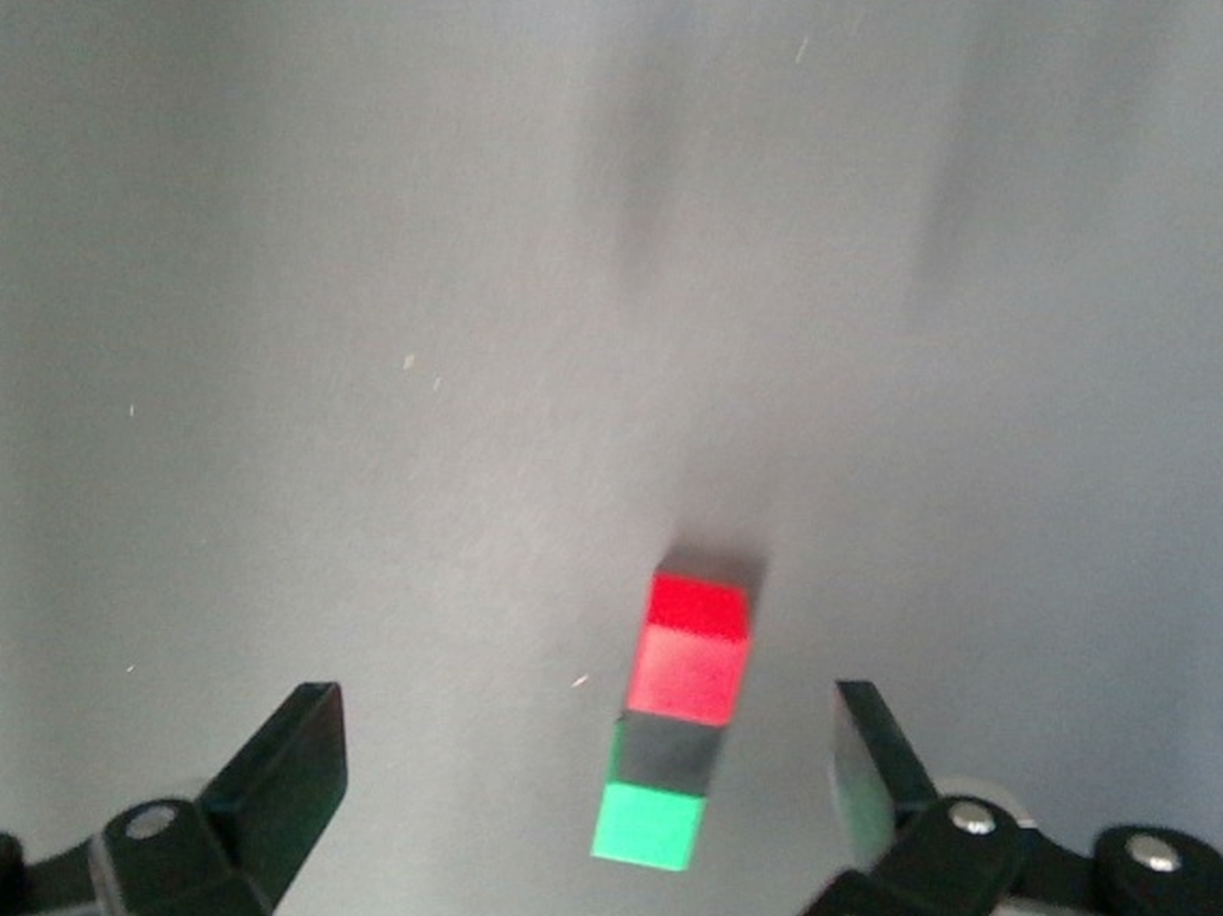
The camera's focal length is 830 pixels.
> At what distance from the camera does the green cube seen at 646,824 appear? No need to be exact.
~325 millimetres
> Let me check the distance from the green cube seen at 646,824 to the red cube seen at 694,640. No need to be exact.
~92 millimetres
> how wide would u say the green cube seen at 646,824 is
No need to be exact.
~39 millimetres
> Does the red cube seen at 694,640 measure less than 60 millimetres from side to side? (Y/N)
Y
